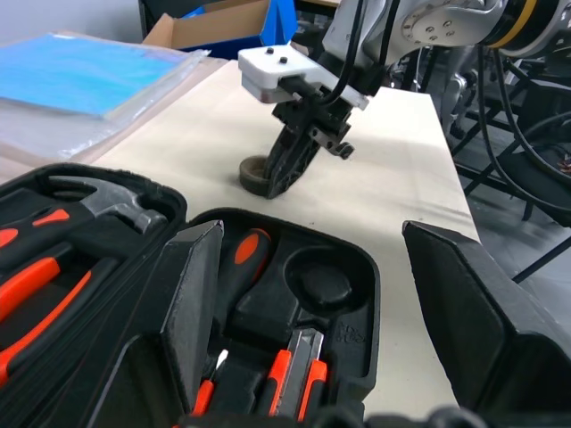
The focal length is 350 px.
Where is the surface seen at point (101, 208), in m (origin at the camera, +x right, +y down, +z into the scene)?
(-0.134, -0.005, 0.254)

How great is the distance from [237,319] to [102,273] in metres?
0.083

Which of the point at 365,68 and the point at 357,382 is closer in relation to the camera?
the point at 357,382

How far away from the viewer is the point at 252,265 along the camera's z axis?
0.231m

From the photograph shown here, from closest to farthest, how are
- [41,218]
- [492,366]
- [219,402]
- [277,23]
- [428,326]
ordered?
[492,366] < [428,326] < [219,402] < [41,218] < [277,23]

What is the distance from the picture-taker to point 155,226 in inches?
9.61

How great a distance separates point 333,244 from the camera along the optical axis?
248mm

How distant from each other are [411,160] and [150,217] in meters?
0.305

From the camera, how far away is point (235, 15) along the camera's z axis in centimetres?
86.2

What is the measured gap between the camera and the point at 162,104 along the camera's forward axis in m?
0.448

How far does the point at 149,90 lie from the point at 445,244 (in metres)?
0.481

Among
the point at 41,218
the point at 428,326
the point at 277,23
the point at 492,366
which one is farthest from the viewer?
the point at 277,23

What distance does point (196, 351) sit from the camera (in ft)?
0.241

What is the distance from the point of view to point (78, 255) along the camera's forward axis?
0.222 meters

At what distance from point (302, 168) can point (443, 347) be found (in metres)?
0.253

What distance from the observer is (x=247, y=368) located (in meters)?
0.177

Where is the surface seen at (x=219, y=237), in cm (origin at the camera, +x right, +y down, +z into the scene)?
(-1.9, 0.7, 10.5)

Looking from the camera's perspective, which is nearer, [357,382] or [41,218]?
[357,382]

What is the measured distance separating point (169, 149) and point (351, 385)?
294mm

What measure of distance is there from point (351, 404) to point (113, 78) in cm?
50.2

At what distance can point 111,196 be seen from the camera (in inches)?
10.41

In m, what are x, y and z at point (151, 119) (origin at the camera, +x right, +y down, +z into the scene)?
(-0.158, -0.112, 0.413)

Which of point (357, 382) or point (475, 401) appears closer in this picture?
point (475, 401)
